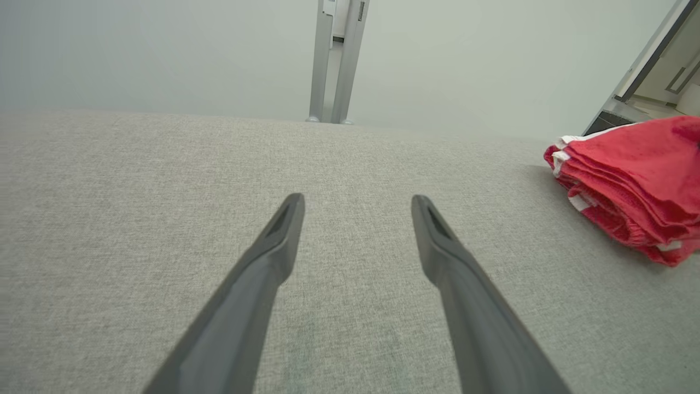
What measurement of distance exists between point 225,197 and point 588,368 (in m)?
0.285

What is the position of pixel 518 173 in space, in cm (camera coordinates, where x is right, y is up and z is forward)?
(22.2, 1.9, 34.7)

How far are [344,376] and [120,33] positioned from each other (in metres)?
0.662

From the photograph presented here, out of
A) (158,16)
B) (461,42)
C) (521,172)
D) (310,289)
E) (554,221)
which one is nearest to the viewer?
(310,289)

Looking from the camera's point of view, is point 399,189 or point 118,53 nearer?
point 399,189

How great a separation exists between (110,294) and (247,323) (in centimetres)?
14.2

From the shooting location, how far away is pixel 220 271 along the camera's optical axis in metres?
0.166

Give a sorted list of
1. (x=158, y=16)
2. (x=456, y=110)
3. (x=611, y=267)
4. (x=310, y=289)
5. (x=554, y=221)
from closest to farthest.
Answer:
(x=310, y=289)
(x=611, y=267)
(x=554, y=221)
(x=158, y=16)
(x=456, y=110)

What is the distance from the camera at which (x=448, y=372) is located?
5.79 inches

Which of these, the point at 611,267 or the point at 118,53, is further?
the point at 118,53

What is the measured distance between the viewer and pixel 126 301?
14.2 centimetres

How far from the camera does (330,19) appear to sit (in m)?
0.545

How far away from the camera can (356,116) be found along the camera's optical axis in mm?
693

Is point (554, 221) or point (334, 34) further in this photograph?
point (334, 34)

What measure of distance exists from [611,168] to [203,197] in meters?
0.395

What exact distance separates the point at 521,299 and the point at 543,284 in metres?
0.032

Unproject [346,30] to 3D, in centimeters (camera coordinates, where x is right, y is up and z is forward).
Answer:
(-0.5, 33.5, 56.1)

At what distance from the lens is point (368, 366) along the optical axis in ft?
0.466

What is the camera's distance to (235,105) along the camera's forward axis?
60.7cm

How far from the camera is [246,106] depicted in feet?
2.016

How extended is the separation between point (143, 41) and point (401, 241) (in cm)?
60.6

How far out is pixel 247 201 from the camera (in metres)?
0.216

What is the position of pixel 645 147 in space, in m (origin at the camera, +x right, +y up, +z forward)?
(0.320, 0.044, 0.271)
